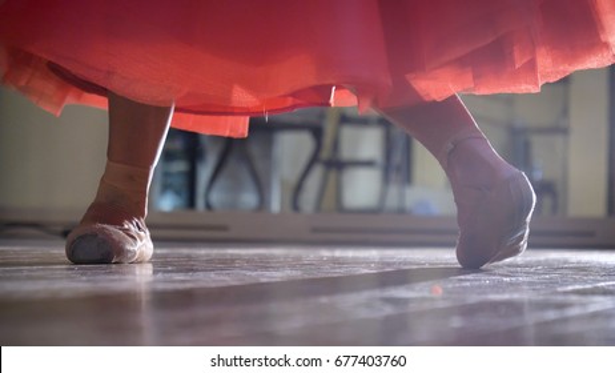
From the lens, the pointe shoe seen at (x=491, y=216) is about 1.8 metres away.
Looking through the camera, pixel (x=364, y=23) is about 1.7 metres away.
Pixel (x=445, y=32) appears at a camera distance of 1.8 metres.
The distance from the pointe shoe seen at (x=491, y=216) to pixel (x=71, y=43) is 0.6 metres.
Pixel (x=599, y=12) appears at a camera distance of 1.9 metres.
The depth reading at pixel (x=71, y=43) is 1.8 metres.
